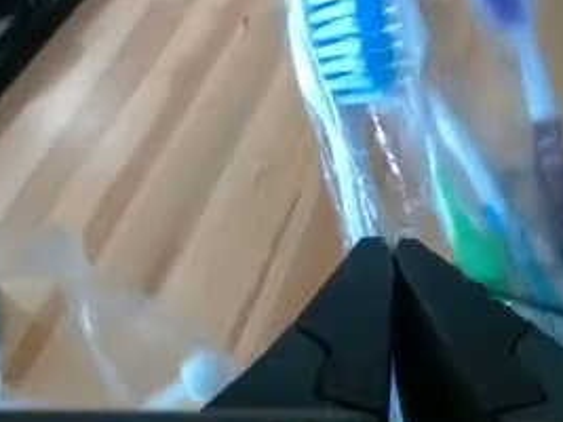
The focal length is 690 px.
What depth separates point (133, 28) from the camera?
0.48m

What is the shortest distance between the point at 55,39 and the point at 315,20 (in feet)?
1.27

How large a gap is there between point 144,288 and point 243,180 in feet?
0.24

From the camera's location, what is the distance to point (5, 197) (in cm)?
39.6

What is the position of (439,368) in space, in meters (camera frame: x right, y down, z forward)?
(0.017, 0.017, 0.074)

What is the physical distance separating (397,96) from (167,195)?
233 millimetres

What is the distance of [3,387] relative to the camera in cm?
31.6

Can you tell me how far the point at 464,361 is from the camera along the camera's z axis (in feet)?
0.22

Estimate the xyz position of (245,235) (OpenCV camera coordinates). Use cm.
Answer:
(-1.7, 1.1, 33.7)

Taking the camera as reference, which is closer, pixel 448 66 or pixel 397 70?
pixel 397 70

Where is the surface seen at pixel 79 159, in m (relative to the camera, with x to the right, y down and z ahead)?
(-0.117, -0.031, 0.401)

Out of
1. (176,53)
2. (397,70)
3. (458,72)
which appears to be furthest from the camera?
(176,53)

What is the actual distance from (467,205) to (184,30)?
338 mm

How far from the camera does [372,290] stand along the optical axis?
8.5 centimetres

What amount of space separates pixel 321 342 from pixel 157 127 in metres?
0.34

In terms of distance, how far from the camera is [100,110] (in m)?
0.43

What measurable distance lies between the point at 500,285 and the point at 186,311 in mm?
178

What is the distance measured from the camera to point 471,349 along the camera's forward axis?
0.07m

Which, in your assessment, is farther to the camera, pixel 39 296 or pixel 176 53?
pixel 176 53

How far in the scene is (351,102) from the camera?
0.15 meters

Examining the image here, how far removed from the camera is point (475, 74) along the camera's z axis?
36.6 centimetres

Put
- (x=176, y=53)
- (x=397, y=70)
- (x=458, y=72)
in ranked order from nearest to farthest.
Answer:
1. (x=397, y=70)
2. (x=458, y=72)
3. (x=176, y=53)

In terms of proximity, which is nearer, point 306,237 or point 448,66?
point 306,237
